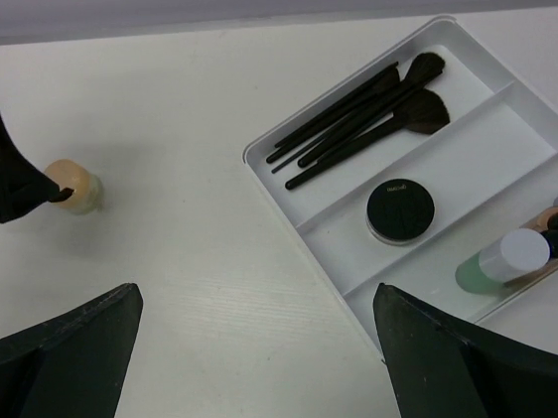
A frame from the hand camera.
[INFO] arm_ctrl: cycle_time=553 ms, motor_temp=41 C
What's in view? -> Tray, black brushes, round black container, small bottles, gripper fingers
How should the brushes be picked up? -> Grip them gently by their handles so the bristles aren't crushed.
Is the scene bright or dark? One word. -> Bright
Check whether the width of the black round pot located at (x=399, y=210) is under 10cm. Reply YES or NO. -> YES
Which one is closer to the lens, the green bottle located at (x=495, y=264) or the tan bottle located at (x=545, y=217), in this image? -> The green bottle is nearer.
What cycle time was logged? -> The logged cycle time was 553 ms.
